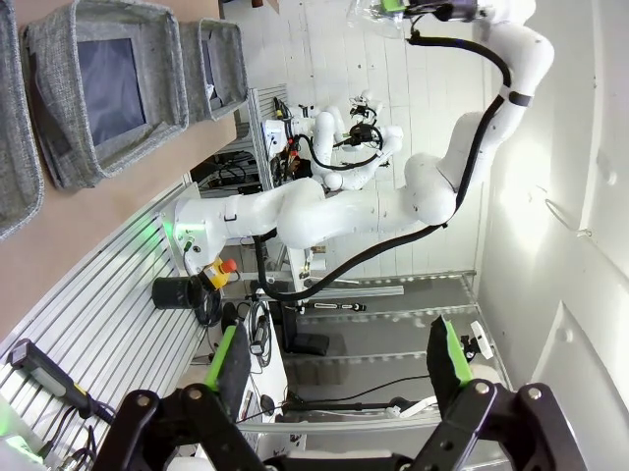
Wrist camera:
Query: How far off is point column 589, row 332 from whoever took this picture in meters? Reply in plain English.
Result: 1.71 m.
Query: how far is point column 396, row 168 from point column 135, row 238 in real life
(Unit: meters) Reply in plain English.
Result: Approximately 3.15 m.
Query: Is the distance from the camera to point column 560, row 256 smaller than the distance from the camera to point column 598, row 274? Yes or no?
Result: No.
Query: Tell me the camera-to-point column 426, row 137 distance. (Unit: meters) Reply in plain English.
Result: 3.35 m.
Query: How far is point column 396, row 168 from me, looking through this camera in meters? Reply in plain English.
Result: That's 3.55 m.
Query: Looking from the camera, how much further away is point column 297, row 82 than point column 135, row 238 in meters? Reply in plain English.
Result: Looks like 2.52 m.
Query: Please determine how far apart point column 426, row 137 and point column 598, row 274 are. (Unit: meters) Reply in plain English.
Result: Best guess: 2.18 m.
